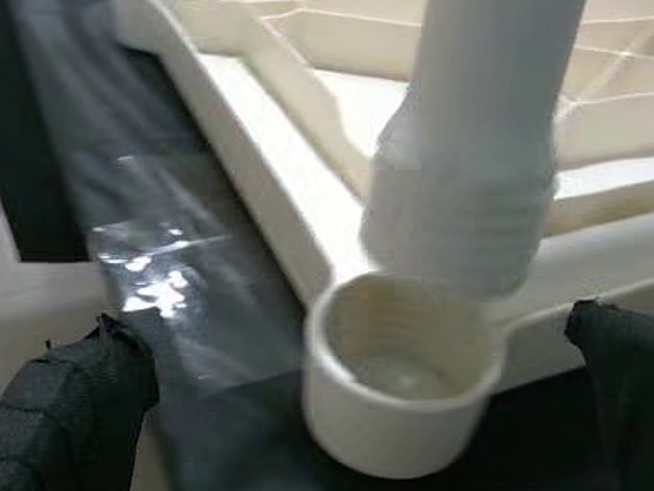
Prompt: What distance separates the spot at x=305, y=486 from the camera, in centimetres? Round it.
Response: 18 centimetres

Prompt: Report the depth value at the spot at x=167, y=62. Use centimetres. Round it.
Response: 40 centimetres

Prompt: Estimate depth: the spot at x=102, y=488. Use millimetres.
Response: 80 millimetres

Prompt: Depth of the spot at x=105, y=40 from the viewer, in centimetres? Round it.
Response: 43 centimetres

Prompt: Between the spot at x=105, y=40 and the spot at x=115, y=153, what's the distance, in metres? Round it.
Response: 0.15 metres

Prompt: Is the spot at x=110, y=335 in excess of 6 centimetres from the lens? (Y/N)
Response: Y

